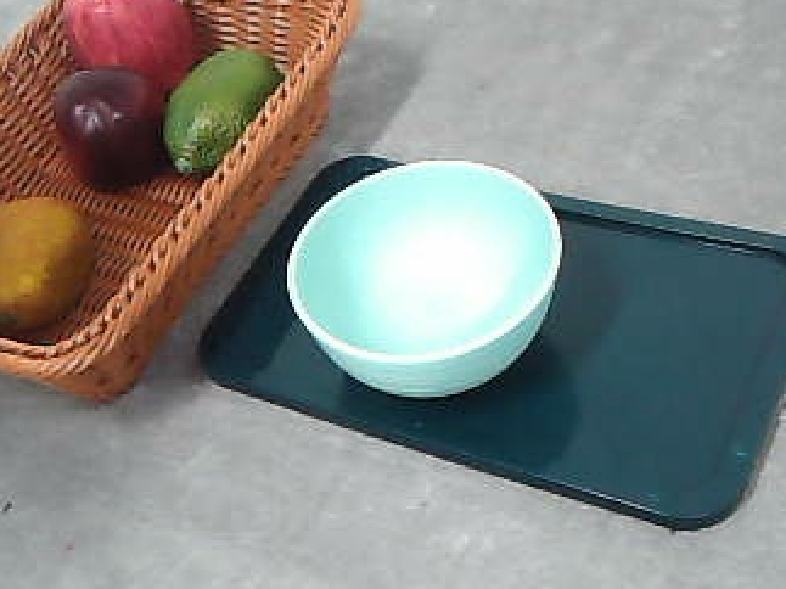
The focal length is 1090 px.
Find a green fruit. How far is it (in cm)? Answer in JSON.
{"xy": [227, 88], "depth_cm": 56.6}
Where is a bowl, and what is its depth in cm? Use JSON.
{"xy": [427, 268], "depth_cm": 51.7}
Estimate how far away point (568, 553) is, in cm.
44.3
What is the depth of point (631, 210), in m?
0.540
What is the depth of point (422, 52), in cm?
65.2
